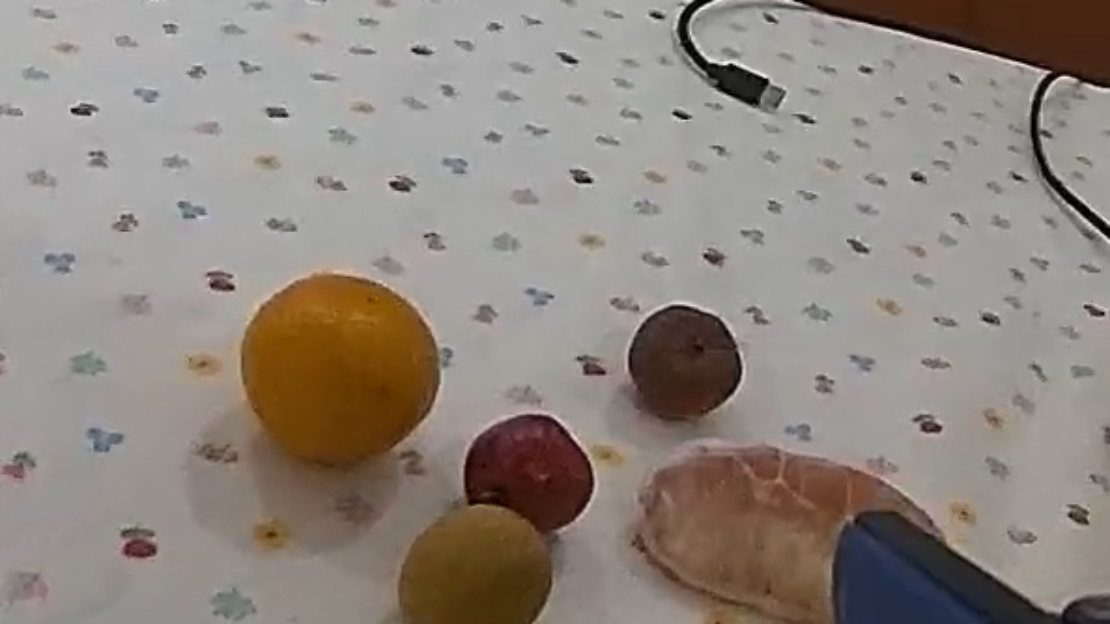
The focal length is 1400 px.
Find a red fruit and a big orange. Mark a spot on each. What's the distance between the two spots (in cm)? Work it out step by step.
Red fruit: at (531, 469), depth ≈ 26.1 cm
Big orange: at (341, 367), depth ≈ 26.2 cm
Offset in the image plane ≈ 4.1 cm
Depth offset = 26.2 − 26.1 = 0.1 cm
Distance = √(offset in the image plane² + depth offset²) = √(4.1² + 0.1²) = 4.1 cm
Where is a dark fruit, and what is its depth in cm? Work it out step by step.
Position in the image: (686, 357)
Opposite edges: (626, 362), (742, 362)
Size in pixels = 742 − 626 = 116 px
Real size ≈ 2.7 cm
Distance = focal length × real size ÷ size in pixels = 1400 × 2.7 ÷ 116 = 32.6 cm
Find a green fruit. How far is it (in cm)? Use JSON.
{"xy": [475, 578], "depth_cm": 23.5}
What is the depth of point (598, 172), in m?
0.409
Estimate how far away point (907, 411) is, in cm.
33.9
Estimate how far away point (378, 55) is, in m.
0.446
